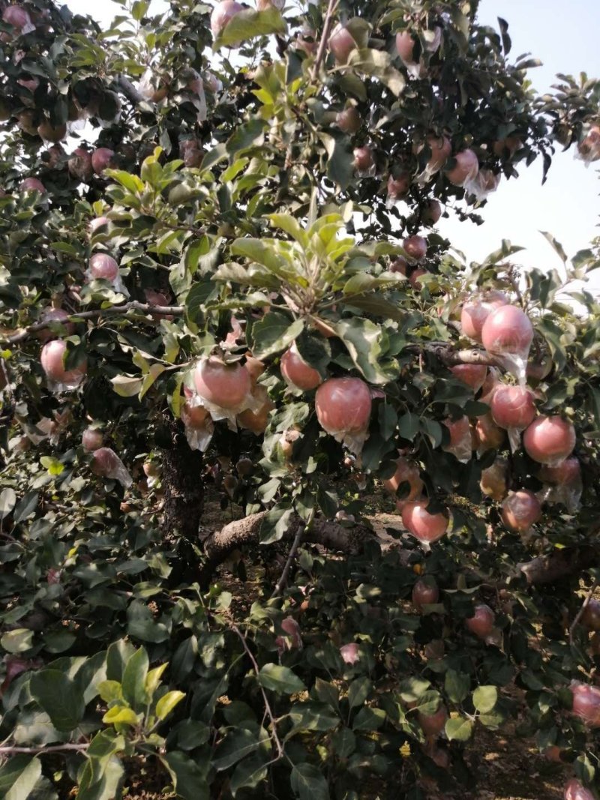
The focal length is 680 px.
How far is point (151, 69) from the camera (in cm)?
158.1
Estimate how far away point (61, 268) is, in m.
1.225
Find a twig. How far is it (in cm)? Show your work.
Position in the image: (263, 693)
Edge pixels: (236, 624), (280, 756)
Apparent size = sqrt((280 - 236)^2 + (756 - 624)^2) = 139 px
Actual size: about 19.9 cm
Distance = focal length * actual size / apparent size = 680 * 19.9 / 139 = 97.4 cm
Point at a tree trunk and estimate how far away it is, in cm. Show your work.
Position in the image: (181, 484)
Edge pixels: (175, 421), (188, 540)
Apparent size = sqrt((188 - 175)^2 + (540 - 421)^2) = 120 px
Actual size: about 31.5 cm
Distance = focal length * actual size / apparent size = 680 * 31.5 / 120 = 178.5 cm
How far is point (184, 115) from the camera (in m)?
1.629
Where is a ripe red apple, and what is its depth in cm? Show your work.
Position in the image: (343, 405)
Edge pixels: (340, 432), (346, 378)
Apparent size = sqrt((346 - 340)^2 + (432 - 378)^2) = 54 px
Actual size: about 6.7 cm
Distance = focal length * actual size / apparent size = 680 * 6.7 / 54 = 84.4 cm
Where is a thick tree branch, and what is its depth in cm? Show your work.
Position in the image: (309, 534)
Edge pixels: (205, 545), (373, 532)
Apparent size = sqrt((373 - 205)^2 + (545 - 532)^2) = 169 px
Actual size: about 40.5 cm
Distance = focal length * actual size / apparent size = 680 * 40.5 / 169 = 163.0 cm
